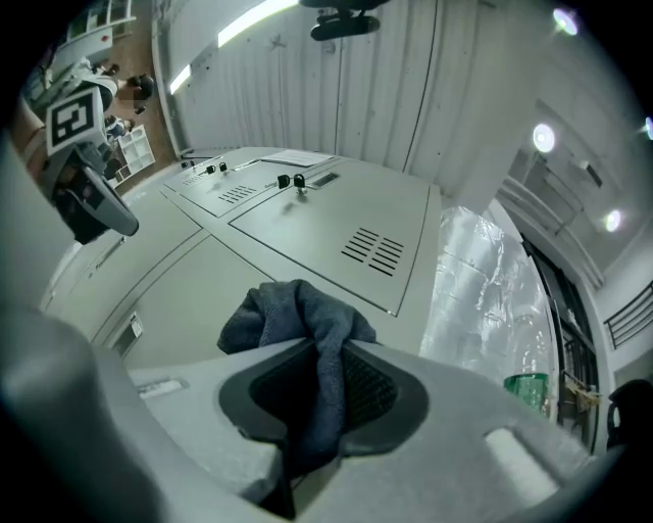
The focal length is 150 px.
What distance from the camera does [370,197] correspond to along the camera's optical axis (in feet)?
0.916

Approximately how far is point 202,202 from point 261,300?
0.301 meters

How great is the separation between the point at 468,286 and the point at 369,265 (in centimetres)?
22.9

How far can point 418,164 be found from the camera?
1126 mm

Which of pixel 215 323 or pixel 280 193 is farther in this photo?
pixel 280 193

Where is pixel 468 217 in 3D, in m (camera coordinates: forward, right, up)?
(0.399, 0.475, 0.152)

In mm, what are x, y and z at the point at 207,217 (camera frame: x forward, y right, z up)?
(227, -210, 80)

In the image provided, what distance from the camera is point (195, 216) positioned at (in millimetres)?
231

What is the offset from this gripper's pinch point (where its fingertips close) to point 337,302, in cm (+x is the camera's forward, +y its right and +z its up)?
(0.9, 1.5, 2.2)

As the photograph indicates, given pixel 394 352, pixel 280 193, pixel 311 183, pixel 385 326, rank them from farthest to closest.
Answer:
1. pixel 311 183
2. pixel 280 193
3. pixel 385 326
4. pixel 394 352

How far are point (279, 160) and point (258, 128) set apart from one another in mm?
2172

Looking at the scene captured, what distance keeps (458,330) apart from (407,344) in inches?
5.63

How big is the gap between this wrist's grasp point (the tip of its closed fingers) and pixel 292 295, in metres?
0.035

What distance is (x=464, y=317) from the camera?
19.1cm

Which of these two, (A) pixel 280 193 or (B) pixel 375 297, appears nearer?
(B) pixel 375 297

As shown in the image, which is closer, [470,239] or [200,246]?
[200,246]

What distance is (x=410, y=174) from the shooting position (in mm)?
1221

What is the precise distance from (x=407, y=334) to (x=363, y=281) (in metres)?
0.067

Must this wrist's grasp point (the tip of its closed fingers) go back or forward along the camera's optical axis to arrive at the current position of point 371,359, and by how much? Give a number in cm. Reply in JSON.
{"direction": "back", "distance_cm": 3.2}

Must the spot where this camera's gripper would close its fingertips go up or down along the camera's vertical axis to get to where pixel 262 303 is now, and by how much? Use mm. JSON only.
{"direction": "up", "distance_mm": 20}

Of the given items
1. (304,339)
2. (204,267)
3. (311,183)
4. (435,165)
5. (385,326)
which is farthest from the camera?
(435,165)

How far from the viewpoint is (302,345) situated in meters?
0.094

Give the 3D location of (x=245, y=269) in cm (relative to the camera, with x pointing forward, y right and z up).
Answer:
(16.2, -9.2, -0.8)

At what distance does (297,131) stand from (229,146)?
5.692 ft

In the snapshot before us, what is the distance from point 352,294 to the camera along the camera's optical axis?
0.485 ft

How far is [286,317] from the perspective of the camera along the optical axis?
0.360 ft

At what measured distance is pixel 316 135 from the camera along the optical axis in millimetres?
1412
